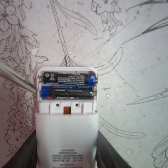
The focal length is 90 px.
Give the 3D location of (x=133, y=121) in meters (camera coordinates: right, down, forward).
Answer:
(0.049, 0.036, 0.108)

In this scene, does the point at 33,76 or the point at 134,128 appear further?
the point at 134,128

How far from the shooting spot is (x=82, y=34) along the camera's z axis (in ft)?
0.274

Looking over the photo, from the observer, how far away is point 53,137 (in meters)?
0.074

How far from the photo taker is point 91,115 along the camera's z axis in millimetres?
79

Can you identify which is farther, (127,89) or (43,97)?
(127,89)

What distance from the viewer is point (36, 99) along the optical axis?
0.085 meters

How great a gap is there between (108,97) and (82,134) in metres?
0.041

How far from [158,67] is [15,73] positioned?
133 millimetres

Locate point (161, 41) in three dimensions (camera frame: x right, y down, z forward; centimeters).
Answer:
(6.7, -3.6, 9.8)

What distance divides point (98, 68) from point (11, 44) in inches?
3.18

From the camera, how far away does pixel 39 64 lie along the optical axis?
80 mm

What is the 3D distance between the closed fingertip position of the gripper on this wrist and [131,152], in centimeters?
7.4

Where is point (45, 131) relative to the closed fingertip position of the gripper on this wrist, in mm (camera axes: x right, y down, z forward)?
(-13, -13, -20)

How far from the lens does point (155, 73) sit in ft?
0.338

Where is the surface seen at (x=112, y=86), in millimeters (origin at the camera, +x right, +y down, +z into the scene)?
(26, 2, 97)

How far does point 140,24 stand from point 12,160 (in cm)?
13.9

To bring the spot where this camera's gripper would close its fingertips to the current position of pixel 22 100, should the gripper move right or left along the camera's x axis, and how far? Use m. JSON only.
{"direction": "left", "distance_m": 0.040}

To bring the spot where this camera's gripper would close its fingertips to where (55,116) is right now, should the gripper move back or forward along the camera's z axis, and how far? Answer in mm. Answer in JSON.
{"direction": "back", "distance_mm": 20}

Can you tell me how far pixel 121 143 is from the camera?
11.0 cm

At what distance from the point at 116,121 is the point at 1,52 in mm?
126

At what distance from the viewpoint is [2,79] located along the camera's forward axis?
75 mm

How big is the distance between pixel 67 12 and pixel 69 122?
0.281ft

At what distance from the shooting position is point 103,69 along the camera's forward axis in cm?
9.3
